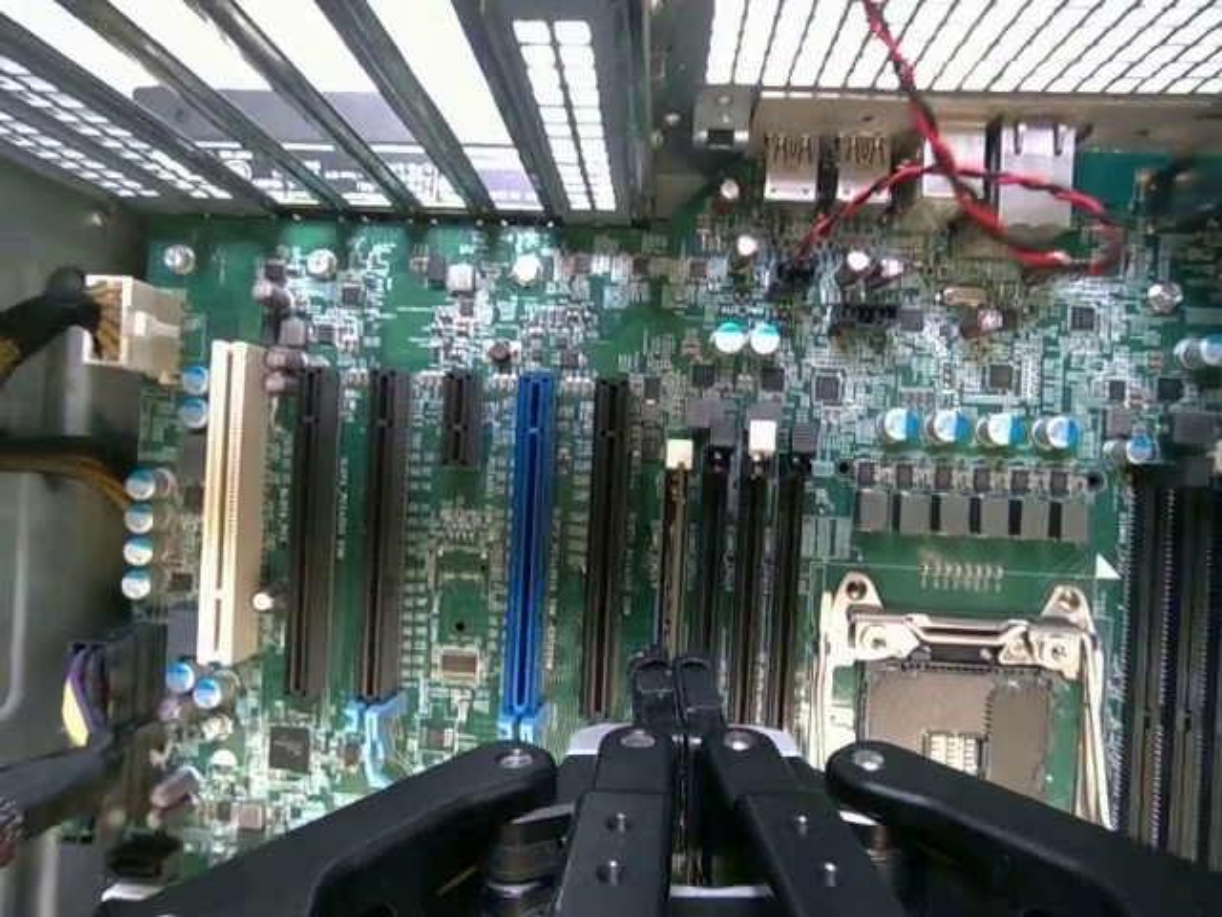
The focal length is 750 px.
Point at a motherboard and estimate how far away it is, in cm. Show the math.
Pixel: (482, 463)
Opposite edges: (133, 535), (1133, 486)
Span in pixels = sqrt((1133 - 133)**2 + (535 - 486)**2) = 1001 px
Real span ~ 27.2 cm
Distance = focal length * real span / span in pixels = 750 * 27.2 / 1001 = 20.4 cm
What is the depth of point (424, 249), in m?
0.21
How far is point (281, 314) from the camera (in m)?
0.21
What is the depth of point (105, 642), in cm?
18.8
